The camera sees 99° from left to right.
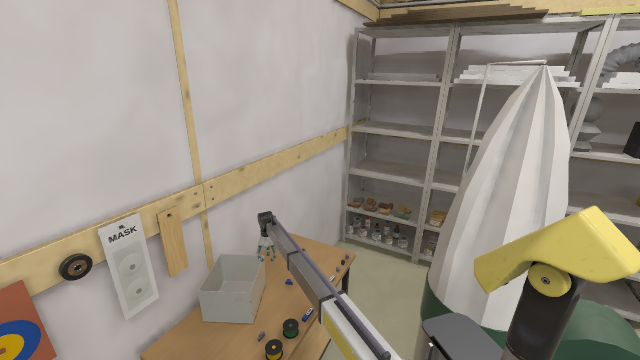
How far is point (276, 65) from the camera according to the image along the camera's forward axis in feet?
5.926

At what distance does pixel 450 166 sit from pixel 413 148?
0.501 metres

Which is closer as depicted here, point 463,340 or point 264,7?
point 463,340

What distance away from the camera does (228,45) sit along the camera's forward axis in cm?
142.8

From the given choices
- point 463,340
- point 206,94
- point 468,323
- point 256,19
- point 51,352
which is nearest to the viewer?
point 463,340

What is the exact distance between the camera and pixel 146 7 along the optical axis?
1.050 meters

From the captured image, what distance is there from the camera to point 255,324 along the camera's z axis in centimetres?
141.8

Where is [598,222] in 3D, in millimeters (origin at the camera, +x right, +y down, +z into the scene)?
(340, 52, 339)

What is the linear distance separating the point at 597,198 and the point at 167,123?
3.566m

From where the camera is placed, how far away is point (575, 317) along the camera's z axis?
1.155 m

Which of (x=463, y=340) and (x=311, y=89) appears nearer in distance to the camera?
(x=463, y=340)

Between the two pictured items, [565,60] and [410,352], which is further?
[565,60]

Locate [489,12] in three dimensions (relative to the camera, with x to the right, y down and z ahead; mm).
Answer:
(1253, -1239, 2050)

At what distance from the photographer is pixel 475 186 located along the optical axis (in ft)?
3.568

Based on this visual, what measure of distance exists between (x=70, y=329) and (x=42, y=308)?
0.481 ft

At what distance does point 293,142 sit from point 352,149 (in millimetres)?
1404

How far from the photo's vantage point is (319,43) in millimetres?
2245

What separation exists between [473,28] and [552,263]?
2.637 m

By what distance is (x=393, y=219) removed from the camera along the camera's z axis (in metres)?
3.106

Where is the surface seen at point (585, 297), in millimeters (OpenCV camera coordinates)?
(2462, 1089, 2570)

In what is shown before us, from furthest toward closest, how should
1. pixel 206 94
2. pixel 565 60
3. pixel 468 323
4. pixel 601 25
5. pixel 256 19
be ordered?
1. pixel 565 60
2. pixel 601 25
3. pixel 256 19
4. pixel 206 94
5. pixel 468 323

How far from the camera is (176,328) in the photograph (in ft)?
4.546

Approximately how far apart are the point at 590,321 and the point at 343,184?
8.016ft
